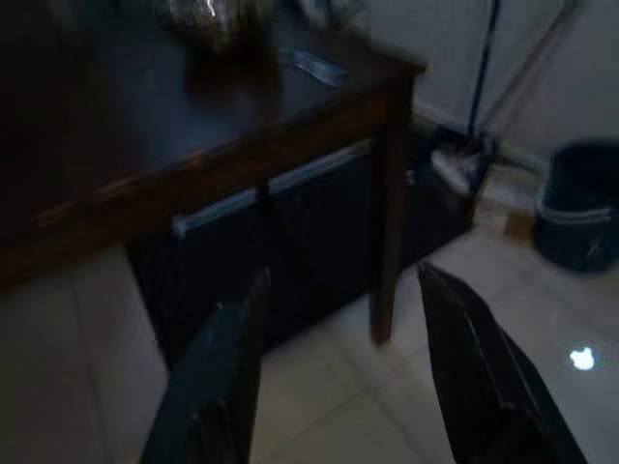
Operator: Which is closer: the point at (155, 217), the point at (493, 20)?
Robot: The point at (155, 217)
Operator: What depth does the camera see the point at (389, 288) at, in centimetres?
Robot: Roughly 79.8 centimetres
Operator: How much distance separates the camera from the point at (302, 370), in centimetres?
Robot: Roughly 92.0 centimetres
